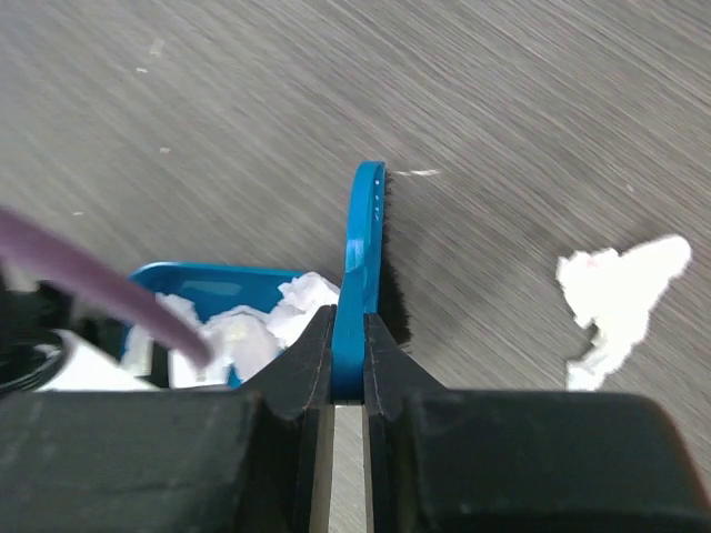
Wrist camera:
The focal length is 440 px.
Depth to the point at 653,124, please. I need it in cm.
22.6
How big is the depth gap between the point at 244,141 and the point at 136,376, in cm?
11.2
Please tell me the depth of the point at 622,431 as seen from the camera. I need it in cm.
3.3
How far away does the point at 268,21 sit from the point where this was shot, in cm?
26.3
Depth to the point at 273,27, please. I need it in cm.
26.2
